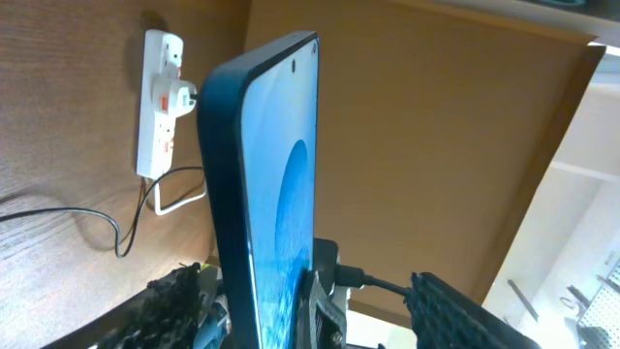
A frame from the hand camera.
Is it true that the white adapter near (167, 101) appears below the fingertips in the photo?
no
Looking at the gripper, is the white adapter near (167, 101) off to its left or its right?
left
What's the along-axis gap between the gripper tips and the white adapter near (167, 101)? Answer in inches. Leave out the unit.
13.4
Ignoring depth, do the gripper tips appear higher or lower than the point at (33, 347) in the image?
higher
